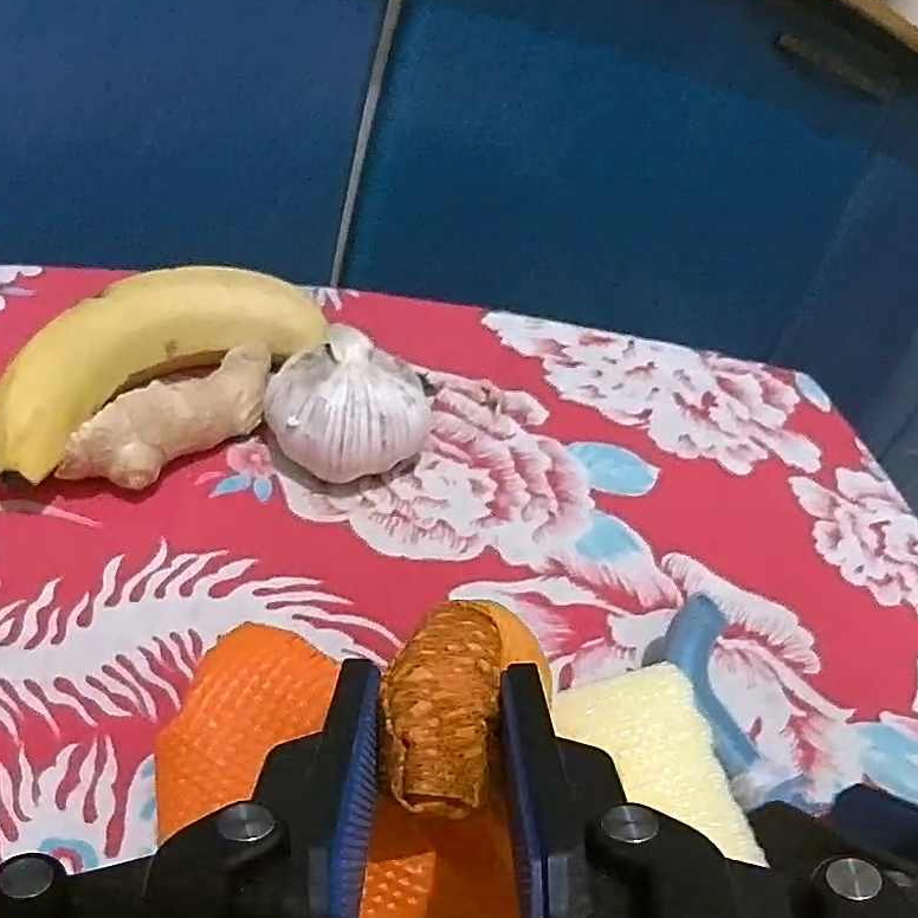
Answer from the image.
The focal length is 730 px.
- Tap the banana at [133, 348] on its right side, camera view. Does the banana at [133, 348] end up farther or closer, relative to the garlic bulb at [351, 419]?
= farther
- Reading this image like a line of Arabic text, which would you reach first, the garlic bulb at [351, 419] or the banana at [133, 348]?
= the garlic bulb
